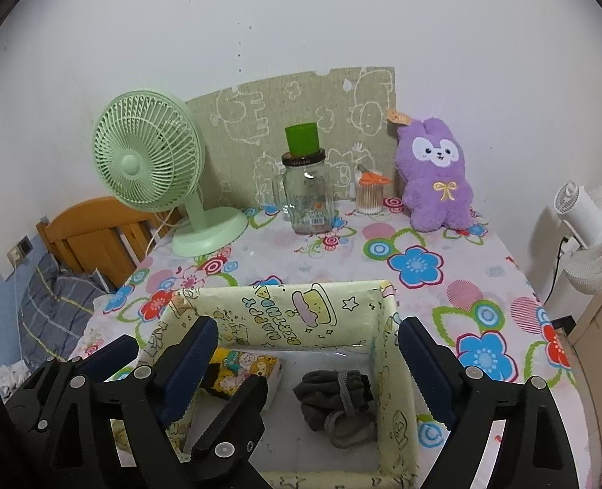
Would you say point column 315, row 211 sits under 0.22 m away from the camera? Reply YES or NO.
NO

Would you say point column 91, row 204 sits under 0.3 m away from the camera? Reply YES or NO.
NO

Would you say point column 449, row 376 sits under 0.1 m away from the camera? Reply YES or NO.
YES

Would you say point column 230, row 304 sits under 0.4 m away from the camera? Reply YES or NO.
YES

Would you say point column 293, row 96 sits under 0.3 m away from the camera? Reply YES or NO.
NO

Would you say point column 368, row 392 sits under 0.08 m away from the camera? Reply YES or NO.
NO

